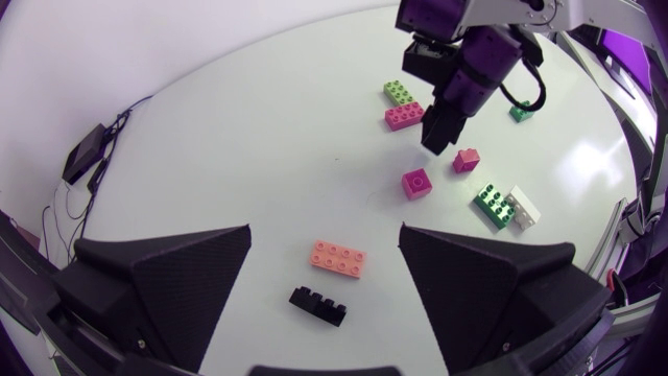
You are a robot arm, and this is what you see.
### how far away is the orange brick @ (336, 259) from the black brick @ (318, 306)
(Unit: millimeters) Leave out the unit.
60

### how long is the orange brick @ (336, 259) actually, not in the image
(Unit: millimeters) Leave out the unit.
63

